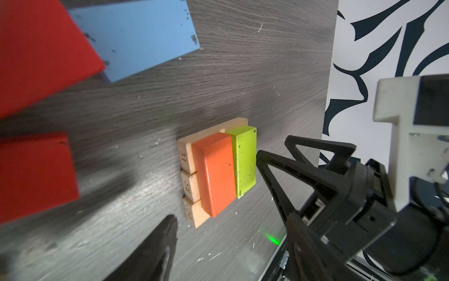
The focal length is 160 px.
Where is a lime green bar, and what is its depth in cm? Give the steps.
Position in the image: (244, 157)
Endpoints: (240, 126), (250, 188)
Size in the image = sqrt((250 - 240)^2 + (188 - 126)^2) = 63 px
Real size: about 6.1 cm
Depth = focal length * real size / size in the image = 160 * 6.1 / 63 = 15.5 cm
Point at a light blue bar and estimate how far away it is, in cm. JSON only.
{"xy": [135, 36], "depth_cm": 8.1}
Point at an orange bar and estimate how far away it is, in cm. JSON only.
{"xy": [216, 175], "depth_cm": 12.2}
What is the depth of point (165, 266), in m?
0.080
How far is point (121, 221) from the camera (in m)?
0.104
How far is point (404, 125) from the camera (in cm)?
10.9
